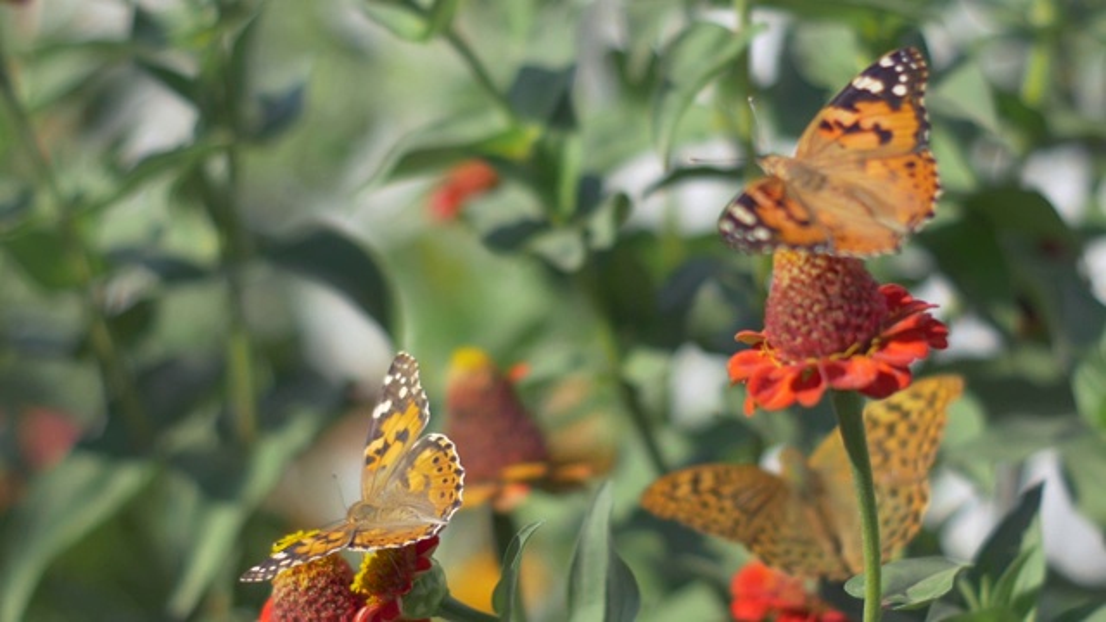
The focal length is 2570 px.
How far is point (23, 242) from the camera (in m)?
0.706
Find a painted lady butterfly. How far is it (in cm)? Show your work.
Pixel: (389, 481)
Edge pixels: (265, 579), (429, 410)
Size in pixels = √((429 − 265)² + (579 − 410)²) = 235 px
Physical size ≈ 4.8 cm
Distance from the camera = focal length × physical size ÷ size in pixels = 2570 × 4.8 ÷ 235 = 52.5 cm
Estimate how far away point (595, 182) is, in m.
0.689
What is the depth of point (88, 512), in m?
0.716
